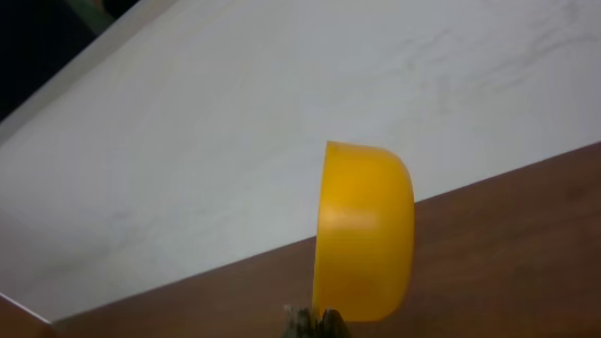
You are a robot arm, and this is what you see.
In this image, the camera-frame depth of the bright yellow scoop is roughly 4.2 inches.
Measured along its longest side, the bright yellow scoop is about 2.1 inches.
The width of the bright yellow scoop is 1.2 inches.
